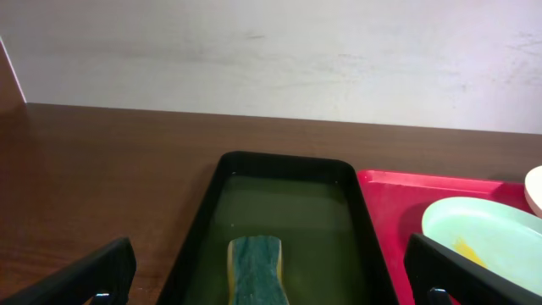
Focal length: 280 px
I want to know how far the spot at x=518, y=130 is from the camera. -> 63.7 cm
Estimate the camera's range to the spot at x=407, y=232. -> 33.5 cm
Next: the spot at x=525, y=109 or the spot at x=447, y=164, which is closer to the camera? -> the spot at x=447, y=164
